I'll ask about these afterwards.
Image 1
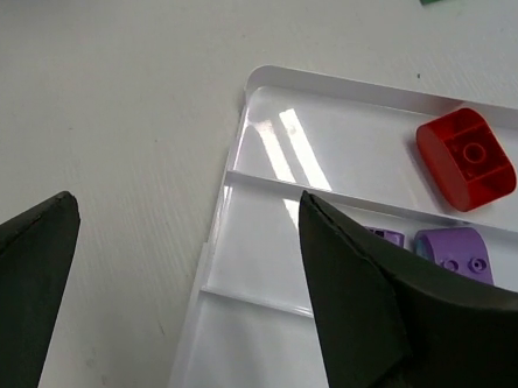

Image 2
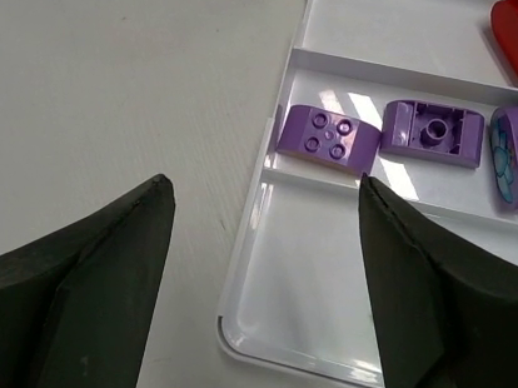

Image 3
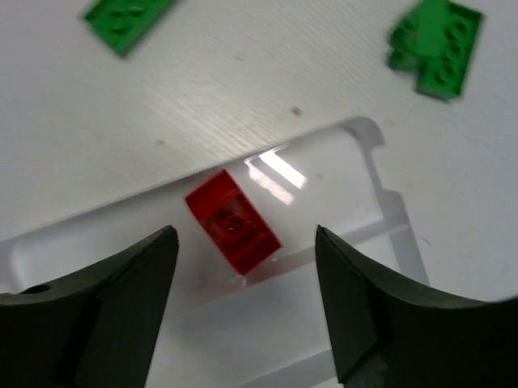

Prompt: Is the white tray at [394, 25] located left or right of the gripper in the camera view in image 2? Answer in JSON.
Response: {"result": "right"}

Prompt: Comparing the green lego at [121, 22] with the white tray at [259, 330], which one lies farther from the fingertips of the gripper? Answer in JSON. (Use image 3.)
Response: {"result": "green lego"}

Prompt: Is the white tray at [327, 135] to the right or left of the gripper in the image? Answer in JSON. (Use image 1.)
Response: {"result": "right"}

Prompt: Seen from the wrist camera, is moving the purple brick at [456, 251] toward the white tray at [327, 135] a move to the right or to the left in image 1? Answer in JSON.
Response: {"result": "left"}

